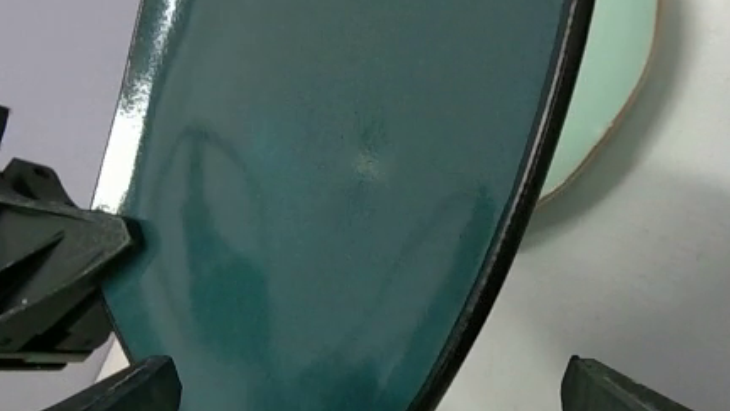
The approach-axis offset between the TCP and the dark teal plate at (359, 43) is 5 centimetres.
